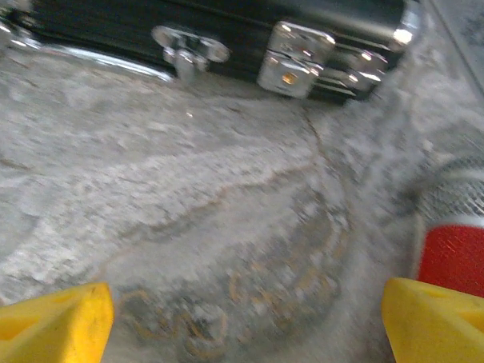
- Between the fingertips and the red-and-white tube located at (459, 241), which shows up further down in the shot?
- The fingertips
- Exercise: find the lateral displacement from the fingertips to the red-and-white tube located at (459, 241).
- Right 9.0 cm
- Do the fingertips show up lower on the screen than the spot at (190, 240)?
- Yes
